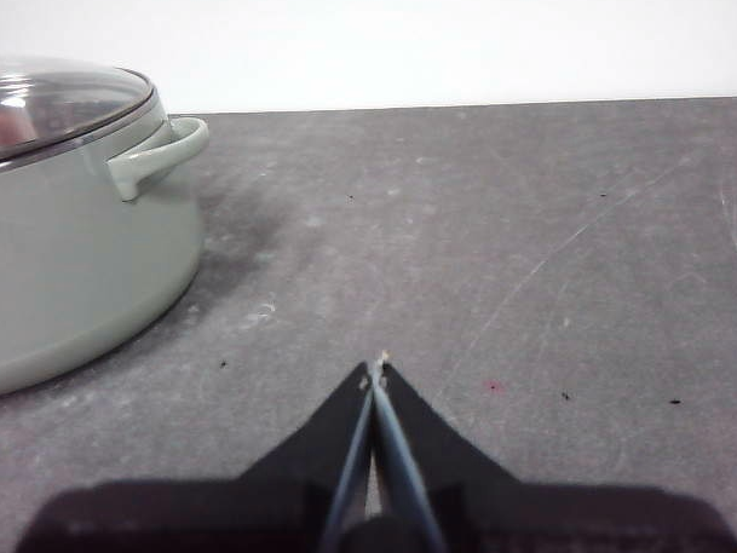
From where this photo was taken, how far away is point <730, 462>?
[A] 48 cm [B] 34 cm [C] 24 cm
[C] 24 cm
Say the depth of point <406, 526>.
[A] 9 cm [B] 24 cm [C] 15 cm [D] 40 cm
[A] 9 cm
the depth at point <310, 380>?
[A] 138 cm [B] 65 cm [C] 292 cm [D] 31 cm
[D] 31 cm
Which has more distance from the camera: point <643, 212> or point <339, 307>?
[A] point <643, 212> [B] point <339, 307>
[A] point <643, 212>
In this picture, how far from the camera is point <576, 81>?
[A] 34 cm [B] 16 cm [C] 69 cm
[C] 69 cm
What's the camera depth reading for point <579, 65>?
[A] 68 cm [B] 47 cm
[A] 68 cm
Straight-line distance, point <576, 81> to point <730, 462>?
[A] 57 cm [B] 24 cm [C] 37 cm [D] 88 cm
[A] 57 cm
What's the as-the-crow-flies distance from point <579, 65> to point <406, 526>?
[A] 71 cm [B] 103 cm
[A] 71 cm
